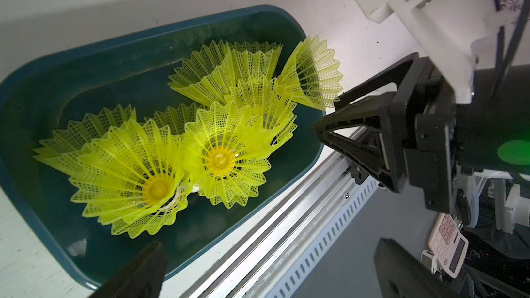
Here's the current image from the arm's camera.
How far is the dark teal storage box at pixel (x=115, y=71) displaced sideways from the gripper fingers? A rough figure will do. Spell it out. Left: thirteen centimetres
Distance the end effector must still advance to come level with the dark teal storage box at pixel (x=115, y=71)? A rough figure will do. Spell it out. Twelve centimetres
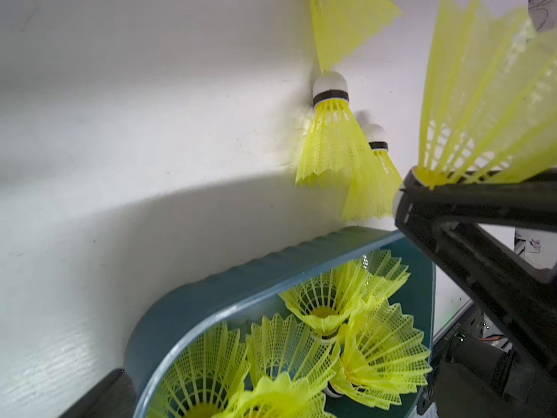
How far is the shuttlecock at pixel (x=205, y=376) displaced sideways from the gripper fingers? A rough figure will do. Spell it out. Left: five centimetres
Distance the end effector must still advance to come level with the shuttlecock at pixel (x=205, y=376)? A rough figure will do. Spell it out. Seven centimetres
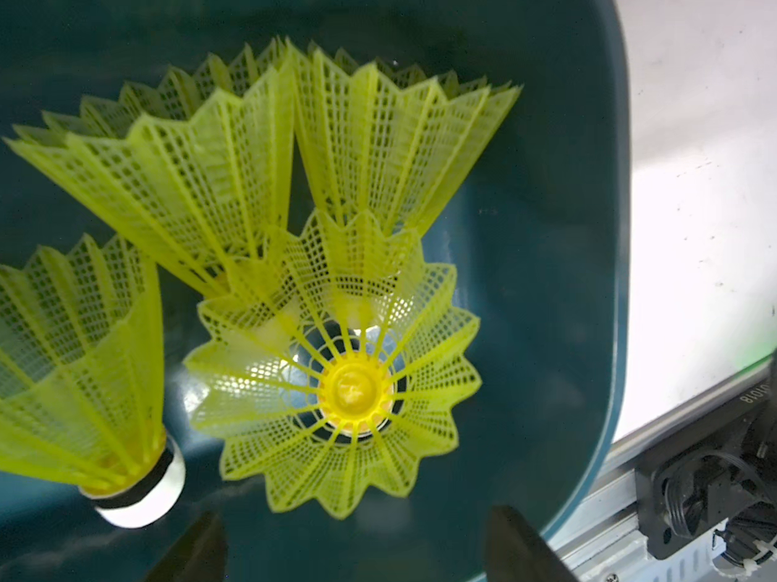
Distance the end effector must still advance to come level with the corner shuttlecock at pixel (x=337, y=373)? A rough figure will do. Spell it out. Five centimetres
